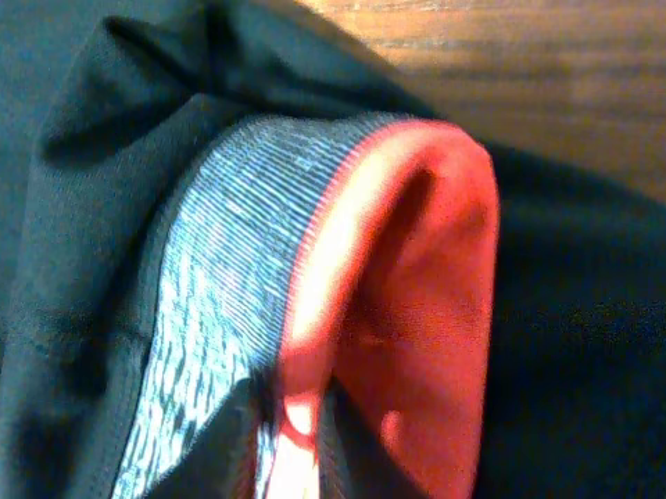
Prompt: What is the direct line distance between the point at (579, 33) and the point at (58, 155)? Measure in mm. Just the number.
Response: 123

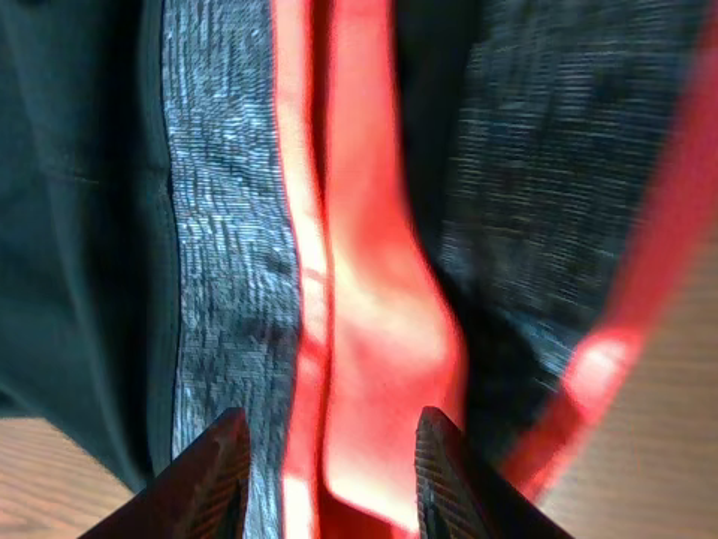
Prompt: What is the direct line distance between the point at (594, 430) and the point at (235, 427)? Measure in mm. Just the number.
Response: 122

